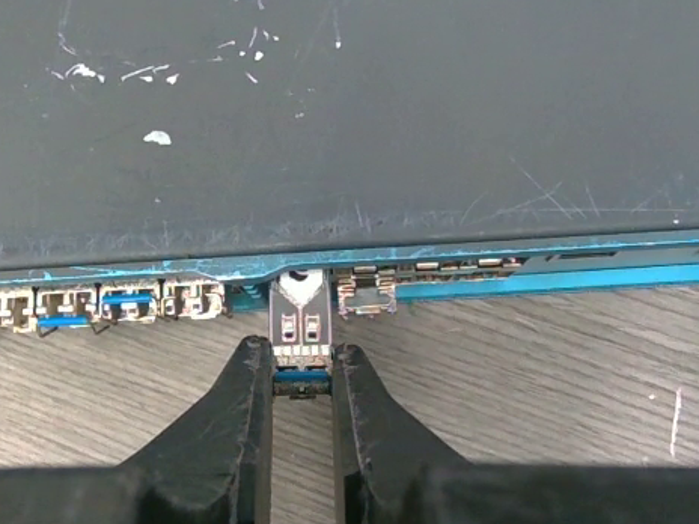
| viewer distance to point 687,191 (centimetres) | 13.6 |
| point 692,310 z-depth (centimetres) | 17.2 |
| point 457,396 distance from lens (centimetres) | 16.7 |
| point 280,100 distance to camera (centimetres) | 14.1 |
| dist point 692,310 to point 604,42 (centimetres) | 7.4 |
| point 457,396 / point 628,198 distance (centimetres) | 6.4 |
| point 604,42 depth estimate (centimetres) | 14.4 |
